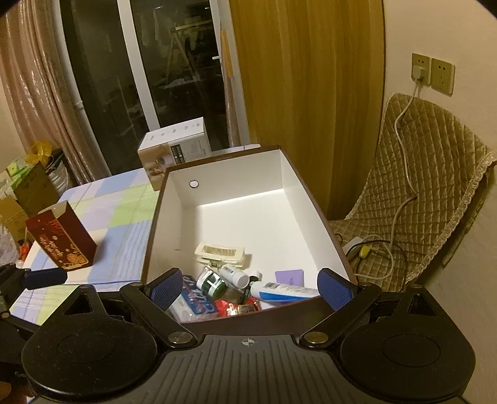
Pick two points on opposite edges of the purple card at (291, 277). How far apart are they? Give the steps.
True span ~ 4.7 cm
Endpoints: (275, 278), (304, 277)
Span in pixels = sqrt((304 - 275)**2 + (278 - 277)**2) = 29 px
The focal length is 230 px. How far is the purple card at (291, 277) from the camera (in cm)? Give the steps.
Distance from the camera = focal length * true span / span in pixels = 230 * 4.7 / 29 = 37.3 cm
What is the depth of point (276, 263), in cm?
40.2
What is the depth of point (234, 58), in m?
0.678
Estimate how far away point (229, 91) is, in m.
1.326
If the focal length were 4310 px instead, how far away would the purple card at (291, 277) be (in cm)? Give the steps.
Distance from the camera = focal length * true span / span in pixels = 4310 * 4.7 / 29 = 698.5 cm
